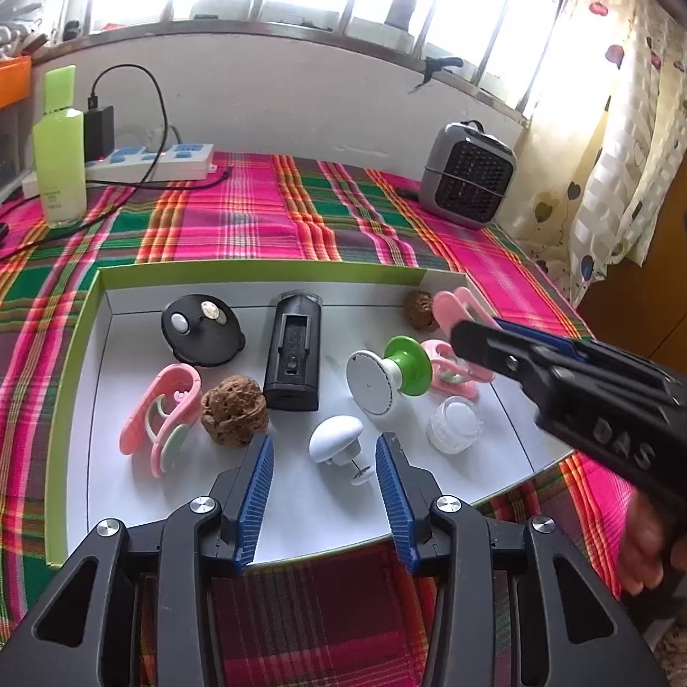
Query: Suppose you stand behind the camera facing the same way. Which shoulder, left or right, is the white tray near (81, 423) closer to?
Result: left
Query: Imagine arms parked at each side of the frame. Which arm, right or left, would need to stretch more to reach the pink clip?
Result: right
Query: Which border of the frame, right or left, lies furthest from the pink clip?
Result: right
